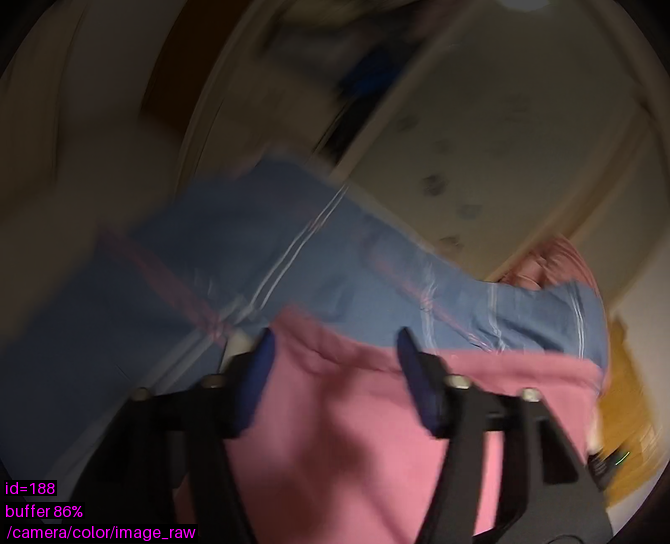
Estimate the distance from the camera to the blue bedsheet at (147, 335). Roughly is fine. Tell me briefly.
Around 17 centimetres.
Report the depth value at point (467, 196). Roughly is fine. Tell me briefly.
About 83 centimetres.
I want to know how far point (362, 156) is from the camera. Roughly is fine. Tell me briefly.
I'd estimate 81 centimetres.
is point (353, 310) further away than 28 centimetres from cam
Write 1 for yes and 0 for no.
1
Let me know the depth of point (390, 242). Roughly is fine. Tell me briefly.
Maybe 62 centimetres.
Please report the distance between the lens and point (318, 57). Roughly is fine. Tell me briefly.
Close to 68 centimetres.
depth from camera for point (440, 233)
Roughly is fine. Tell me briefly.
93 centimetres, roughly.
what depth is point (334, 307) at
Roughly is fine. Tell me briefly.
The depth is 35 centimetres.
